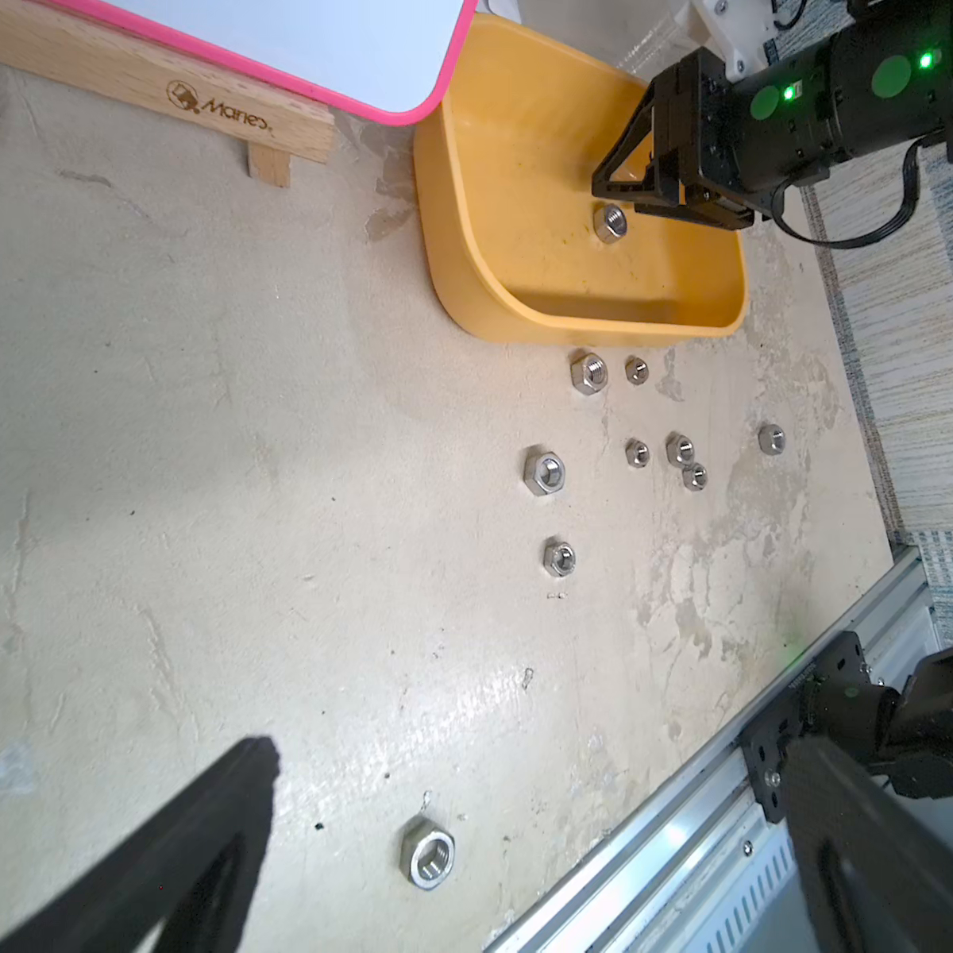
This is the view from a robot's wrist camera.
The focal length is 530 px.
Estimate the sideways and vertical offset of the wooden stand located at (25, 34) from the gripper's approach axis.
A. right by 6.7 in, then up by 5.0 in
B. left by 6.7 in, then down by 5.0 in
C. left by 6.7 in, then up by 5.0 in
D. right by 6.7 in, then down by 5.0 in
C
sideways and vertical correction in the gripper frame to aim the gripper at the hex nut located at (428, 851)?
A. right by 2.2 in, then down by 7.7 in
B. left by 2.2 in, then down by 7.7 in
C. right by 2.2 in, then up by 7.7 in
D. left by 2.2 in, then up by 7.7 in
B
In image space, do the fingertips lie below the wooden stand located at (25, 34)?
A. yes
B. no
A
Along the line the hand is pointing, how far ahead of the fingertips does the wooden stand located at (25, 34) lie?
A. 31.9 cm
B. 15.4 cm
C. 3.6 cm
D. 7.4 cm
B
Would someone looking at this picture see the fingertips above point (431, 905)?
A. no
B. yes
B
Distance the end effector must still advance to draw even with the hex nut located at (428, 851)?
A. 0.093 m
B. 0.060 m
A
